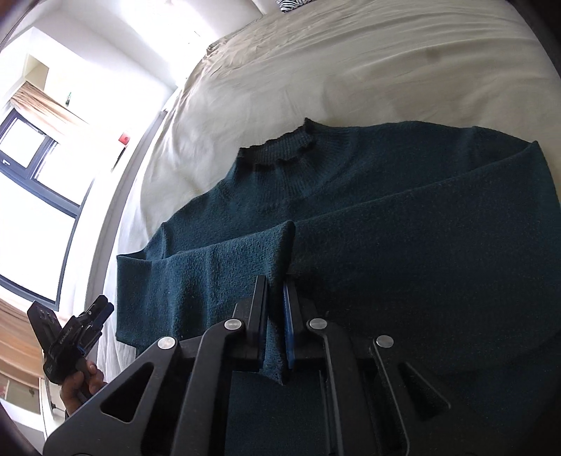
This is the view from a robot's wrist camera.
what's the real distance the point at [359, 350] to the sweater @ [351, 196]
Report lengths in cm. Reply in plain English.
The straight-line distance between the point at [359, 350] and the sweater @ [351, 196] is 11.5 cm.
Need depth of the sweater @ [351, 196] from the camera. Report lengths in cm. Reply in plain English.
The camera sees the sweater @ [351, 196] at a depth of 15.5 cm.
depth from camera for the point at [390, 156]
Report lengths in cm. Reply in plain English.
The distance from the camera to the point at [390, 156] is 14.7 cm.
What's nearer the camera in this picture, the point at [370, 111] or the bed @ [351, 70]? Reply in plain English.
For the point at [370, 111] versus the bed @ [351, 70], closer to the camera is the point at [370, 111].
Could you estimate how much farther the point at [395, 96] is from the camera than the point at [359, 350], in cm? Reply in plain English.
The front-to-back separation from the point at [359, 350] back to the point at [395, 96] is 10.0 cm.
